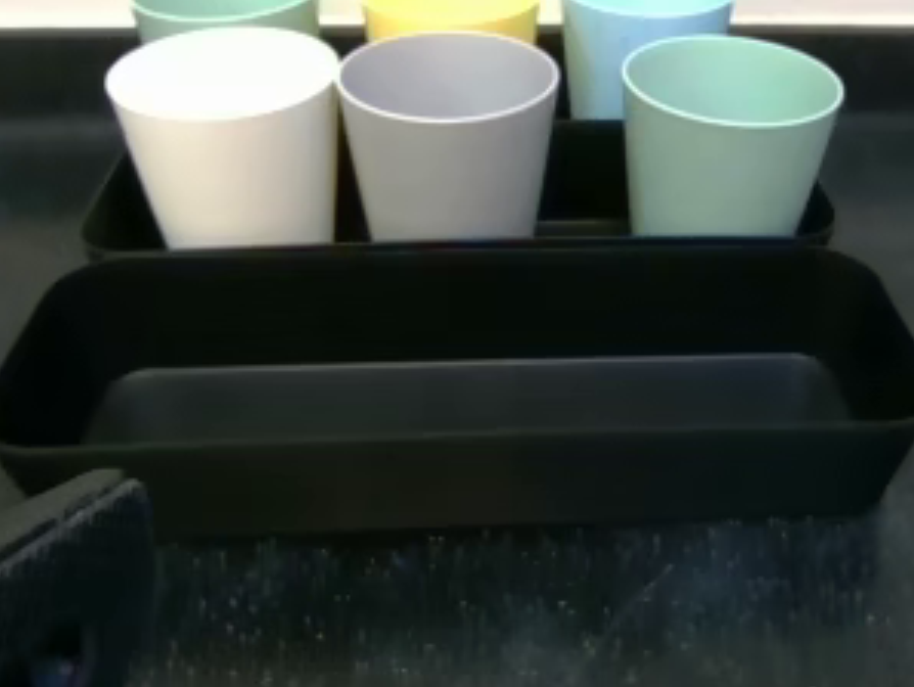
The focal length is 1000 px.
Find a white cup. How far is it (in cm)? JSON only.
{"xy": [237, 72], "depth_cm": 36.0}
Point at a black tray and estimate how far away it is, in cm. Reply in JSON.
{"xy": [504, 384], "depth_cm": 33.2}
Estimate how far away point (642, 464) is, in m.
0.268
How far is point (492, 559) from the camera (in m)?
0.274
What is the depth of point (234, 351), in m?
0.330
